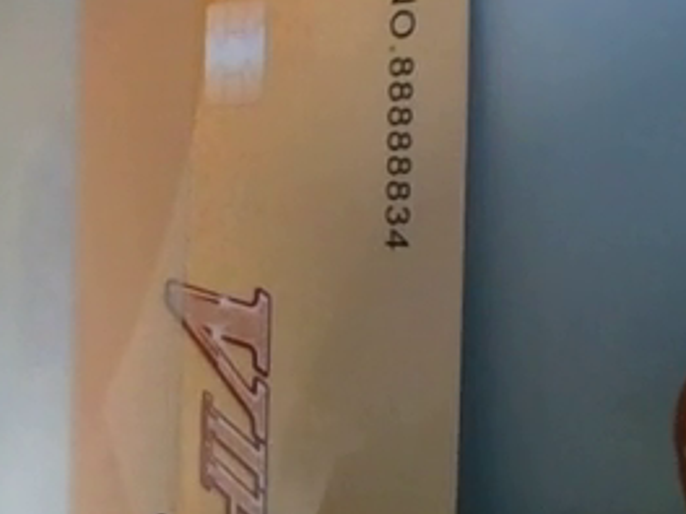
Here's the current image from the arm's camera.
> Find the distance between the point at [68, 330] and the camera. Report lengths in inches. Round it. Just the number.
5
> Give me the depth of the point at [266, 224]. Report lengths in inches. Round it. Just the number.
4
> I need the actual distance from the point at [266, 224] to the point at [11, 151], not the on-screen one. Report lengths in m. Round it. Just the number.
0.04
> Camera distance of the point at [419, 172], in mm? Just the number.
93
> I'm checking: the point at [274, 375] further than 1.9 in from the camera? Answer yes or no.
yes
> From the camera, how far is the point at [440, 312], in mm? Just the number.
93
